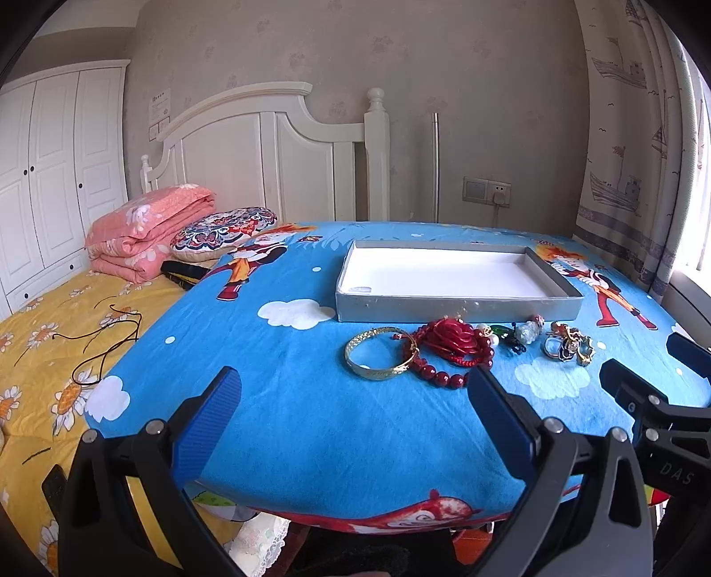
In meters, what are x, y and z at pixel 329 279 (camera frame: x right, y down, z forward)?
(-0.034, -0.018, 0.372)

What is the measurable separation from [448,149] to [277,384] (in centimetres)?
90.3

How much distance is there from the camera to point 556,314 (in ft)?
0.824

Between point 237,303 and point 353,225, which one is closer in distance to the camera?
point 237,303

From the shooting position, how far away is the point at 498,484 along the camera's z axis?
0.118 m

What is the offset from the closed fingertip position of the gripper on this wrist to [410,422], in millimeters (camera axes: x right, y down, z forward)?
(38, 55, 40)

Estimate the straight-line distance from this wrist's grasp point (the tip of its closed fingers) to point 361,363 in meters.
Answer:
0.099

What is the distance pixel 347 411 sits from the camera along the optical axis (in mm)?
182

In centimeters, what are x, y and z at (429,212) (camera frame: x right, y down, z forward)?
(26.9, -28.4, 92.8)

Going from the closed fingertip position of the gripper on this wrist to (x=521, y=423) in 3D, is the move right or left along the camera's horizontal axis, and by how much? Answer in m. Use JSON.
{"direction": "right", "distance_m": 0.051}

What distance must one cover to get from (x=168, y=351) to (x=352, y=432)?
0.686ft

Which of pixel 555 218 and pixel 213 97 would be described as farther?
pixel 213 97

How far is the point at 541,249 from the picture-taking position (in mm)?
473

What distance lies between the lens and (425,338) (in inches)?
9.29

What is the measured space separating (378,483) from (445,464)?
0.042m

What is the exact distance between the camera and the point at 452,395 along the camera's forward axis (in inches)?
7.42

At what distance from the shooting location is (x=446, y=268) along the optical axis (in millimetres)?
378

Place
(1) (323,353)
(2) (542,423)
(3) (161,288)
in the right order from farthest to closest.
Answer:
(3) (161,288) → (1) (323,353) → (2) (542,423)

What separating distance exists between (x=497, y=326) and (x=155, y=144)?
1.947m

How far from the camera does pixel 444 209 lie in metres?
0.905

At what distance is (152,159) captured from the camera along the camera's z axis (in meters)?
1.251

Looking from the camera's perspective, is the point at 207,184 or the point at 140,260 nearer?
the point at 140,260

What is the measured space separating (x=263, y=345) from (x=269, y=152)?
97.5 centimetres

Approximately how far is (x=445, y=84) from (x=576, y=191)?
1.946ft

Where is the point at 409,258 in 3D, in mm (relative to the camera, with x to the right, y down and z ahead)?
(81, -50, 401)

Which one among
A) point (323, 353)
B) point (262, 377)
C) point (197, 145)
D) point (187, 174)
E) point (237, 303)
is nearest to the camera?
point (262, 377)

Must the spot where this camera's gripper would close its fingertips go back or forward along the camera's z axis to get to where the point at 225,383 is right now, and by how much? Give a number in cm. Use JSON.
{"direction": "back", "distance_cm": 3.7}
